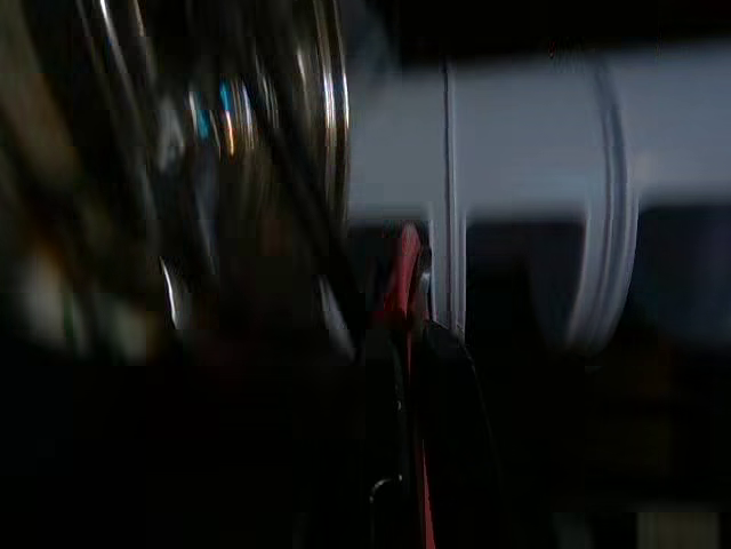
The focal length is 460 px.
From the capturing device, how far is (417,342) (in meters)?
0.09

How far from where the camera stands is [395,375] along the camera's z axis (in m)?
0.08

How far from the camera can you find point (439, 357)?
8.0 cm
